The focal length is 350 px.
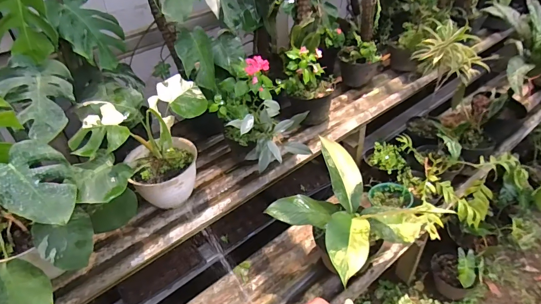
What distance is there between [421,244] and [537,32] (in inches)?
38.50

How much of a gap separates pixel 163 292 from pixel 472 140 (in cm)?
137.3

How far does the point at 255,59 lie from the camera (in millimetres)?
1006

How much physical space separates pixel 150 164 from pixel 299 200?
17.52 inches

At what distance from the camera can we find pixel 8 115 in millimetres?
742

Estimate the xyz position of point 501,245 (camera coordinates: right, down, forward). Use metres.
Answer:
(1.141, 0.465, 1.748)

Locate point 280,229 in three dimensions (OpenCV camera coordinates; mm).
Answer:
(39, 300, 1352)

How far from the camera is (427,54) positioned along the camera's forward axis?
1376 mm

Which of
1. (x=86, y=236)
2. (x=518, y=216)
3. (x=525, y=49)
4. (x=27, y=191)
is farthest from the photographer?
(x=518, y=216)

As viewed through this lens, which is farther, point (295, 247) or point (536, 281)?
point (536, 281)

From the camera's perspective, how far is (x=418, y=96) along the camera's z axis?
164.9cm

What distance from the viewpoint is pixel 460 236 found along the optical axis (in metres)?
1.581

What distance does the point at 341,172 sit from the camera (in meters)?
1.015

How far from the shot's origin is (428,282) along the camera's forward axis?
5.156 ft

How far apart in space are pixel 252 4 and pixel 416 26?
812 mm

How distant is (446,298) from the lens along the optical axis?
1.528 meters

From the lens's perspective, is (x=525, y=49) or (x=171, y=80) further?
(x=525, y=49)

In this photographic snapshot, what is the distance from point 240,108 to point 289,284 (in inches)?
23.94

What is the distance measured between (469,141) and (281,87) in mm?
861

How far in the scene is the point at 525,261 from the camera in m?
1.702

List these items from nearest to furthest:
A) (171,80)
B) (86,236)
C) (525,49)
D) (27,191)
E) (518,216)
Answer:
(27,191) < (86,236) < (171,80) < (525,49) < (518,216)

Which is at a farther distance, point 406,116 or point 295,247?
point 406,116

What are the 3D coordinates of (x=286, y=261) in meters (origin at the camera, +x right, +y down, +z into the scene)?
(0.055, 0.383, 1.224)
